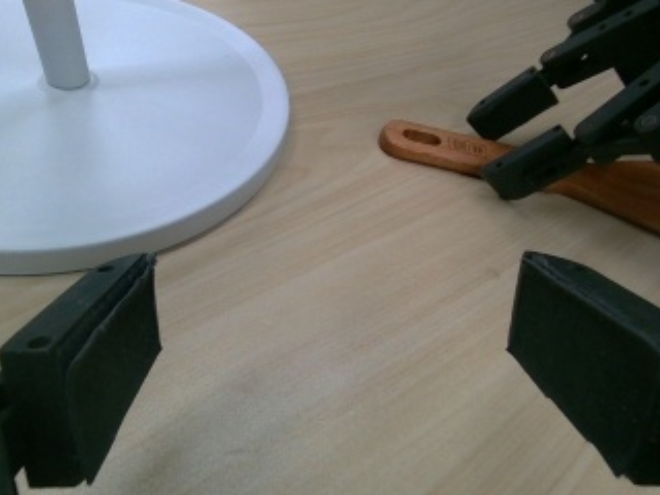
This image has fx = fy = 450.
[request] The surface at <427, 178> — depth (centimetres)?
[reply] Roughly 22.8 cm.
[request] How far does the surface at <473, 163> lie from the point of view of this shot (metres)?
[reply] About 0.231 m.
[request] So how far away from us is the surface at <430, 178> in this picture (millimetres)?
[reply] 228 mm, roughly.
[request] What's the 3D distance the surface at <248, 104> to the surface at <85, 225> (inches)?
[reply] Just about 4.0 in.
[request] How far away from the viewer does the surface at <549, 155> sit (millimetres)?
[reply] Its depth is about 204 mm.
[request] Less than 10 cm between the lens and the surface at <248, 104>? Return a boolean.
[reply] false
